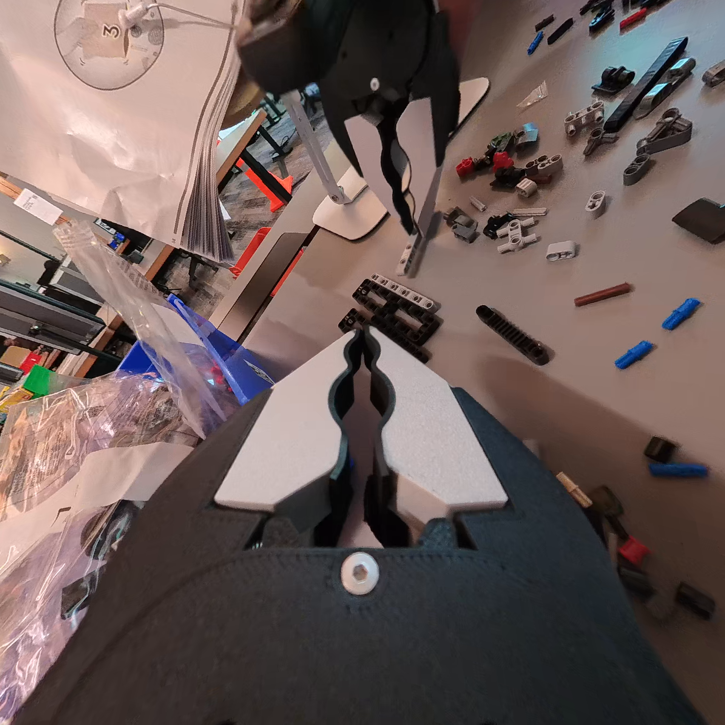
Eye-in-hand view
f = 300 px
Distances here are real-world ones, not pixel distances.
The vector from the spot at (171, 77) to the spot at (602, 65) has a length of thirty-three centimetres.
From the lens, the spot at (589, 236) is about nineteen centimetres away.
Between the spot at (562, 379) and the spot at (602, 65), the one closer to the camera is the spot at (562, 379).
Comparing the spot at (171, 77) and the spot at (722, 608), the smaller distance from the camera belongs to the spot at (722, 608).
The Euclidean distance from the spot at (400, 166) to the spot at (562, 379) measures twenty-one centimetres.
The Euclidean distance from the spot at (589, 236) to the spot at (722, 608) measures eighteen centimetres.
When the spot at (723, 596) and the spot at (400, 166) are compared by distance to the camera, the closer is the spot at (723, 596).
